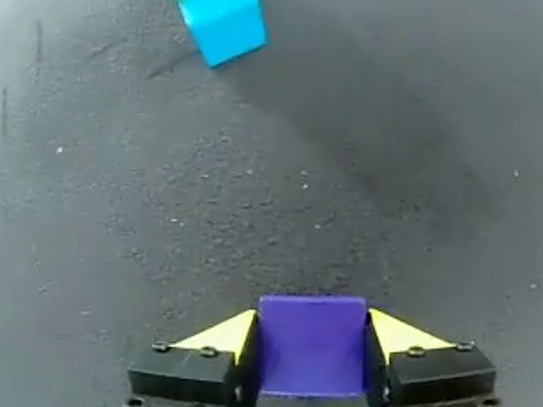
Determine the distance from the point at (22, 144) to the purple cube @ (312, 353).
approx. 18.8cm
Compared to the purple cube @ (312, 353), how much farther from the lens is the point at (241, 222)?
approx. 4.6cm
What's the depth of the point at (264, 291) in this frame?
approx. 13.9cm
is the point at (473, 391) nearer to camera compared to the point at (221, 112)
yes
